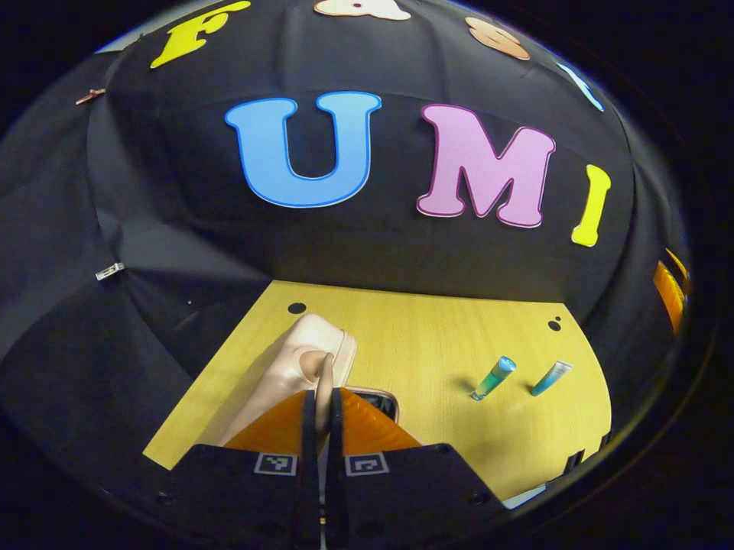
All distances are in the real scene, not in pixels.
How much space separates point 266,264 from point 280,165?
36.5cm

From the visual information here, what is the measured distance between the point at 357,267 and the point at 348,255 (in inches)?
2.17

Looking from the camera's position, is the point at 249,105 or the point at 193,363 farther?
the point at 193,363

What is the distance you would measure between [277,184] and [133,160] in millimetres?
461

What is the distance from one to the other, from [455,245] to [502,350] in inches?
14.15

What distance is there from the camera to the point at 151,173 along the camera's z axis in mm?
420

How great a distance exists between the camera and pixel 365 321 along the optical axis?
26.69 inches

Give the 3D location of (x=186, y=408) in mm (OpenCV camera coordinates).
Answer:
(-370, 331, 344)

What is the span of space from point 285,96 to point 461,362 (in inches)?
31.89

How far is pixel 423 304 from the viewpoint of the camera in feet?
2.48

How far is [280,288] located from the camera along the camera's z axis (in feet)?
2.57

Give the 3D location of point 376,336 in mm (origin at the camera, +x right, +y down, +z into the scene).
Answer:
(29, 184, 630)

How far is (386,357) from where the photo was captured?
0.57 m

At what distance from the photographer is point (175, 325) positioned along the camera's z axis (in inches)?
23.87

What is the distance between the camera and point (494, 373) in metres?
0.40

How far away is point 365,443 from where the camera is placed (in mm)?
76

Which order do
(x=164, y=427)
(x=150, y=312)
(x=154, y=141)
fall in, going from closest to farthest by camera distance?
(x=164, y=427) < (x=154, y=141) < (x=150, y=312)

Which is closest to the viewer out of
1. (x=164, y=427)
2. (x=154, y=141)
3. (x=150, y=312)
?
(x=164, y=427)

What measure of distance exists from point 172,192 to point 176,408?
2.102ft

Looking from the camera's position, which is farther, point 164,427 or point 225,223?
point 225,223

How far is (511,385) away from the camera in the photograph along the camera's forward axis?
0.48 metres

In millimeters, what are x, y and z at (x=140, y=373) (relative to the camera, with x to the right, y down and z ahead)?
(-687, 355, 455)

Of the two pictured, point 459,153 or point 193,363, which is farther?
point 193,363
